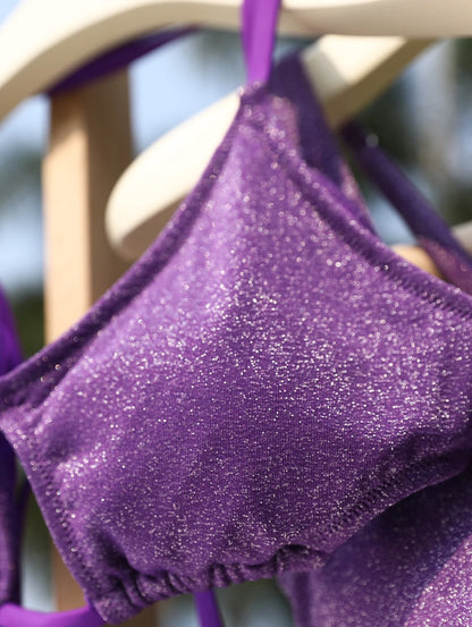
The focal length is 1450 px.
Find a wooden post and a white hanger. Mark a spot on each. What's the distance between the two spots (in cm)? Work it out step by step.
Wooden post: pixel (79, 227), depth ≈ 70.1 cm
White hanger: pixel (207, 130), depth ≈ 64.8 cm
Gap in the image plane ≈ 7.4 cm
Depth gap = 70.1 − 64.8 = 5.3 cm
Straight-line distance = √(gap in the image plane² + depth gap²) = √(7.4² + 5.3²) = 9.1 cm
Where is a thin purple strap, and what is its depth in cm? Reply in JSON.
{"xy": [118, 59], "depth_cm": 72.7}
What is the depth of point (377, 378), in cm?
54.8
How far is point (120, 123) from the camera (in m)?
0.750
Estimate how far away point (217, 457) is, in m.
0.552
